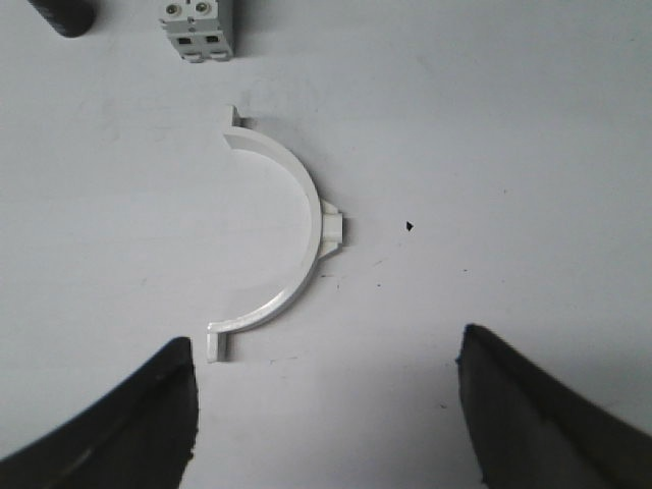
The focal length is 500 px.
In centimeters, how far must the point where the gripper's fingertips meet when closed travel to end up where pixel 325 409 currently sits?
17.5

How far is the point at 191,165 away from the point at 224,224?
0.05 m

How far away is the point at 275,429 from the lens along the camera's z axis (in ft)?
0.91

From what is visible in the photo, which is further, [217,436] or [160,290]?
[160,290]

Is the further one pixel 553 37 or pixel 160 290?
pixel 553 37

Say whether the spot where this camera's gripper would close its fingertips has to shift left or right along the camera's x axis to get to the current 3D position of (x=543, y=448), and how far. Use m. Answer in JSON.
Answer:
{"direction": "right", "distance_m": 0.031}

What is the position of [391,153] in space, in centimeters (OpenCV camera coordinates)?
(4.3, -5.0, 31.5)

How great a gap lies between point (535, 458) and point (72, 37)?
37.9 cm

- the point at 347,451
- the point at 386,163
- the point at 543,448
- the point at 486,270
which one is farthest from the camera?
the point at 386,163

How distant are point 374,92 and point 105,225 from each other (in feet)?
0.62

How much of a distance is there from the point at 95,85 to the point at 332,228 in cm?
19.1

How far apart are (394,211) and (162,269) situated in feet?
0.48

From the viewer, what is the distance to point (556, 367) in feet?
0.91

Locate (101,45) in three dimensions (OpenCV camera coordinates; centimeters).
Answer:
(-15.2, -12.9, 34.8)

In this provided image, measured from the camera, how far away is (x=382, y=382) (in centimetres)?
28.0

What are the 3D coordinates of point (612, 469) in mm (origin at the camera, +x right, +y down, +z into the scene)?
(36, 29, 63)

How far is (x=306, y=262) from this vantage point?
285 millimetres

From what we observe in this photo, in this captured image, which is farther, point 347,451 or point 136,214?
point 136,214

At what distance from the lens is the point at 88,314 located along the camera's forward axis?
299 mm

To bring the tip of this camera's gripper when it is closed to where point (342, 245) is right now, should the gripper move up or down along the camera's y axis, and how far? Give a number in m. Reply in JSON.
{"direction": "up", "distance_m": 0.024}

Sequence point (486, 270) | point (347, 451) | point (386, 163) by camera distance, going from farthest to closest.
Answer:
point (386, 163) → point (486, 270) → point (347, 451)

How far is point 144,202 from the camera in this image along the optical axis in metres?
0.32

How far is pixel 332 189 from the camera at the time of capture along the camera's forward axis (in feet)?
1.02

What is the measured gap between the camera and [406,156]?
314 mm

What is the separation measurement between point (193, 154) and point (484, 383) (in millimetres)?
264

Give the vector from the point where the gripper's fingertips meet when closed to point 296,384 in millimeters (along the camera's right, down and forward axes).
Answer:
(-17, 53, 166)

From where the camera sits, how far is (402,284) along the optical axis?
0.29m
